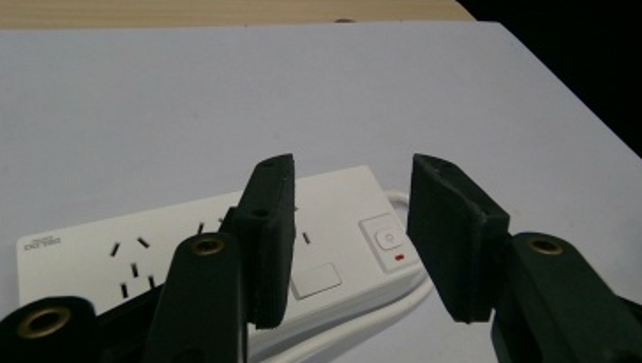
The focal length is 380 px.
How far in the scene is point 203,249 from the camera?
0.07 m

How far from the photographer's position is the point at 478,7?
854mm

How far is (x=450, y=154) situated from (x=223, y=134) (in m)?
0.20

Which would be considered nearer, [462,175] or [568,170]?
[462,175]

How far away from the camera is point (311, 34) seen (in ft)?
1.32

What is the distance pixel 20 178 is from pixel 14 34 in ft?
0.47

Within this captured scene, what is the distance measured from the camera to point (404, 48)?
44.0cm

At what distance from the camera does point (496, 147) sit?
37.9 centimetres

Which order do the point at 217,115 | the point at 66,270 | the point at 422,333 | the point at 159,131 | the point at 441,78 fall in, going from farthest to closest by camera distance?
the point at 441,78
the point at 217,115
the point at 159,131
the point at 422,333
the point at 66,270

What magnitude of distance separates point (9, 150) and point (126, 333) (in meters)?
0.24

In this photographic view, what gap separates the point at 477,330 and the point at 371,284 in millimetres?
89

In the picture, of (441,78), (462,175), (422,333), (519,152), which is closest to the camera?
(462,175)

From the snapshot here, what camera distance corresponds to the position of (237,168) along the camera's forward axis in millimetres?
279

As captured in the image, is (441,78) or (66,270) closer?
(66,270)

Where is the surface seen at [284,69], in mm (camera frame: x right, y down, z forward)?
(-34, -104, 356)

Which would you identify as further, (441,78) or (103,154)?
(441,78)

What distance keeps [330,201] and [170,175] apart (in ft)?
0.36

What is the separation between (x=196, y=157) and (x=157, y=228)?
77 millimetres

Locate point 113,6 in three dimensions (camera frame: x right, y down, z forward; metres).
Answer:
(-0.204, -0.173, 0.378)

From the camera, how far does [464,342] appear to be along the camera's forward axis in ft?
0.80

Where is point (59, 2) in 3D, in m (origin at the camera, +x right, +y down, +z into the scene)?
(-0.246, -0.168, 0.361)

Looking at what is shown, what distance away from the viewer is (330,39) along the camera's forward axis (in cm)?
40.7

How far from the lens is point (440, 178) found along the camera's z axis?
94 mm
